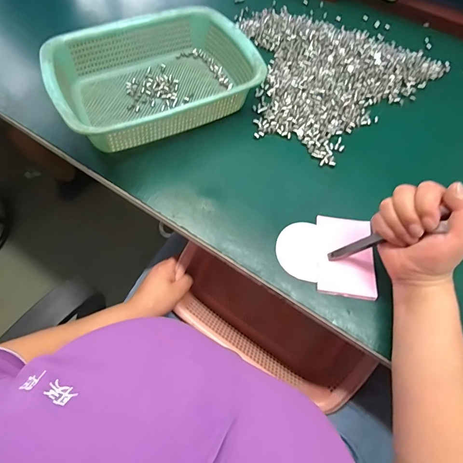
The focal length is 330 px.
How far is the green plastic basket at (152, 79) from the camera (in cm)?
51.8
